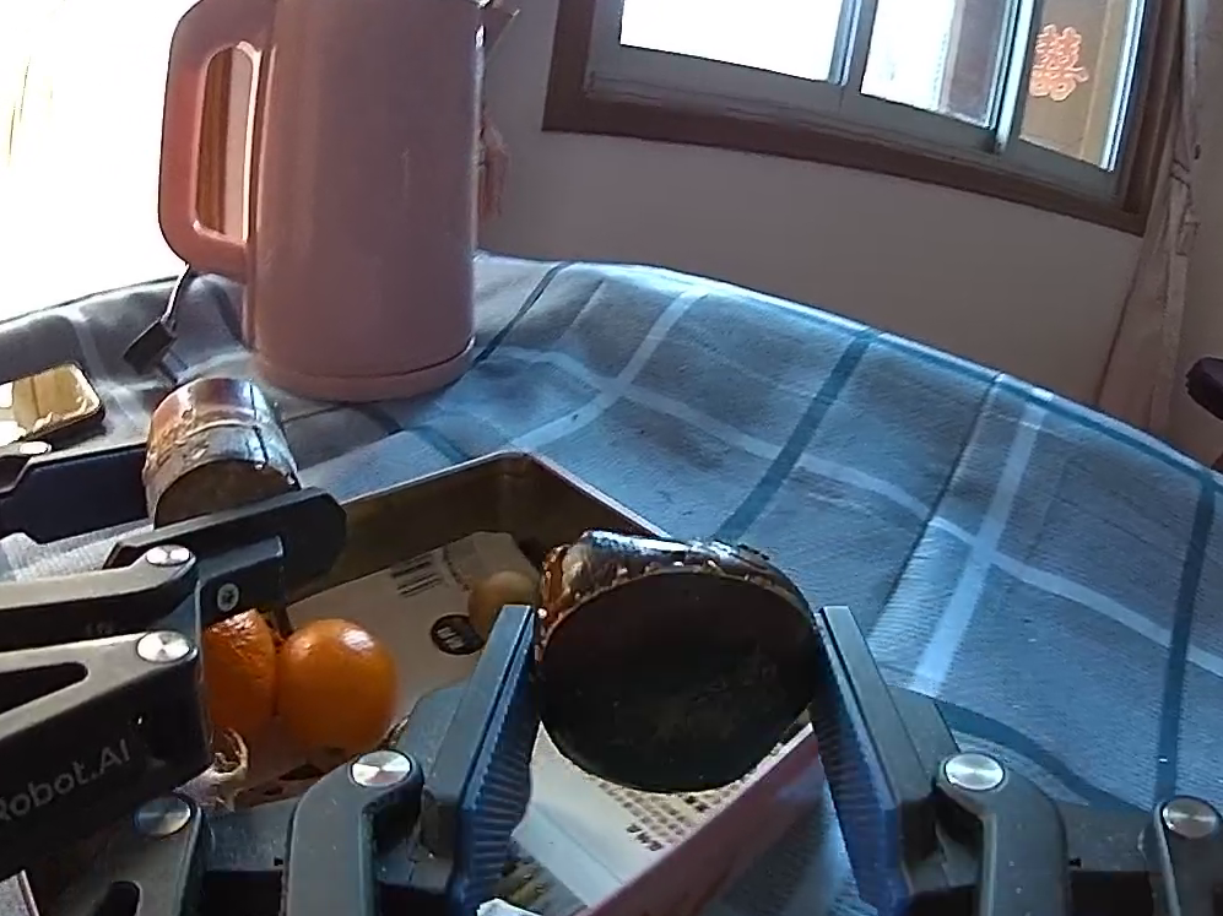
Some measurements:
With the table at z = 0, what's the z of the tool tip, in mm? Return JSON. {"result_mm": 85}
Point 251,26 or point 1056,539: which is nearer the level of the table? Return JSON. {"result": "point 1056,539"}
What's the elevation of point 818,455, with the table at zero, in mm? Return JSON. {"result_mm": 15}
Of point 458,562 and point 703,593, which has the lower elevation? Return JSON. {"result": "point 458,562"}
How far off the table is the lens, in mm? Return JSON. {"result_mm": 176}
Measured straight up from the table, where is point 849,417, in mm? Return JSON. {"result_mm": 27}
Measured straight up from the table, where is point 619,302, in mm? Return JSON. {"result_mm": 36}
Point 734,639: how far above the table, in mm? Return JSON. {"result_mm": 106}
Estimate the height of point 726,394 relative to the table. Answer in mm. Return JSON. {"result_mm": 20}
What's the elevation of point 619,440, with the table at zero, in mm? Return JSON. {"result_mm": 0}
